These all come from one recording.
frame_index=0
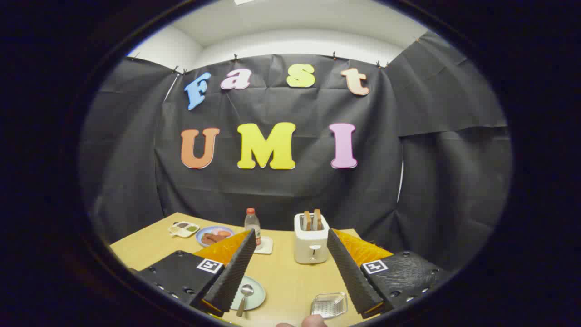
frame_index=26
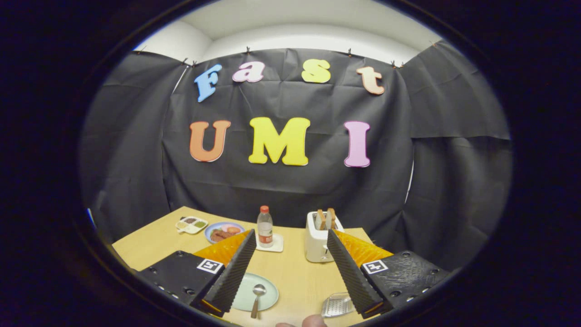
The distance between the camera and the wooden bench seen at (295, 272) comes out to 379 mm.
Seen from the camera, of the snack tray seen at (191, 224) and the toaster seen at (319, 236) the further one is the snack tray.
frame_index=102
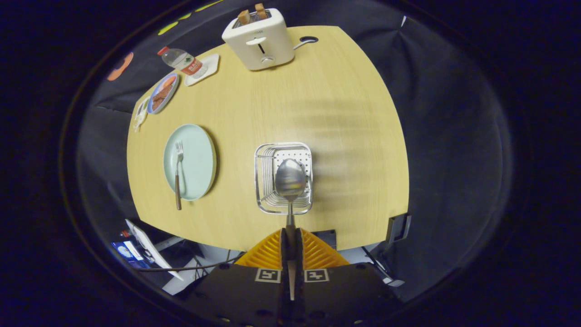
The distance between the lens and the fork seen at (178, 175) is 308 mm.
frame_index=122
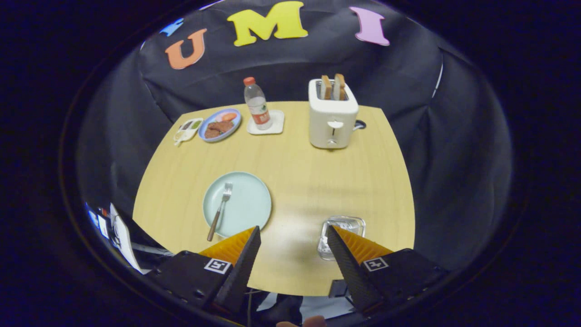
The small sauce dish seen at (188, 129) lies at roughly 554 mm from the camera.
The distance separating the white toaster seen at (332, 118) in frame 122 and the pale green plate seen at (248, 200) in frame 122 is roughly 323 mm.
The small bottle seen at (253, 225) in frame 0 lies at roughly 492 mm from the camera.
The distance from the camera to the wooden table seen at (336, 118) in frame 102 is 278 mm.
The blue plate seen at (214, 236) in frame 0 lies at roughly 526 mm from the camera.
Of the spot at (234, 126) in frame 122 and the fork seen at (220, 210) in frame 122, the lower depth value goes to the fork seen at (220, 210) in frame 122.
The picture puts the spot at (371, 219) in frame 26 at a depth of 806 mm.
